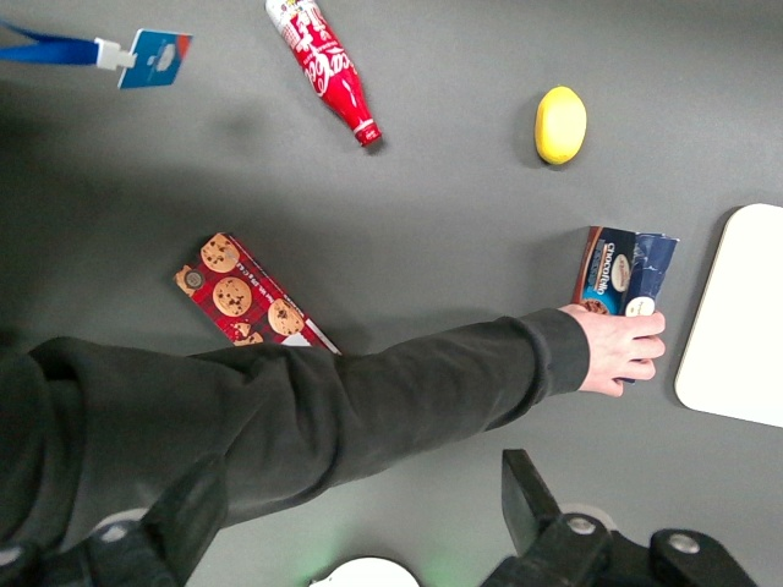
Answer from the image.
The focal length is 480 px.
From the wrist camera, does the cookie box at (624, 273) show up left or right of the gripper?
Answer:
Pretty sure it's right.
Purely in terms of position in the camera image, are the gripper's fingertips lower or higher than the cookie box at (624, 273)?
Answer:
The gripper's fingertips are lower in the camera image.
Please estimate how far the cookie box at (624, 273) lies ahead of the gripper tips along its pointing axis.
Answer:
Something like 0.314 metres.
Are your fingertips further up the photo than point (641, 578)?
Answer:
Yes.
